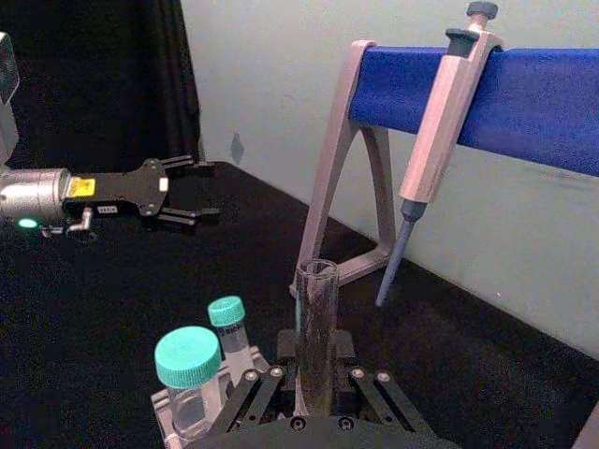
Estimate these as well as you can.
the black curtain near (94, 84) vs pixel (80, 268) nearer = Pixel (80, 268)
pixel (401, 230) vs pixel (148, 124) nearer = Pixel (401, 230)
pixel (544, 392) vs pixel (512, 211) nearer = Pixel (544, 392)
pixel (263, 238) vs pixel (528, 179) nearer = Pixel (528, 179)
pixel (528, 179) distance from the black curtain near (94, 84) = 90.3 centimetres
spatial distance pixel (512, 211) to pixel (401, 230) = 16.5 centimetres
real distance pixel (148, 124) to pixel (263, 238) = 59.0 centimetres
